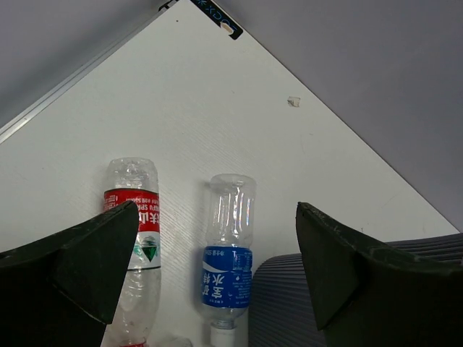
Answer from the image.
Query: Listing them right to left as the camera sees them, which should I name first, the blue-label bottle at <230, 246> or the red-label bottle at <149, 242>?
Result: the blue-label bottle
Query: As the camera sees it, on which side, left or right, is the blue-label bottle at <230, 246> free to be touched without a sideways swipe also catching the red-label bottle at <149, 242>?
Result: right
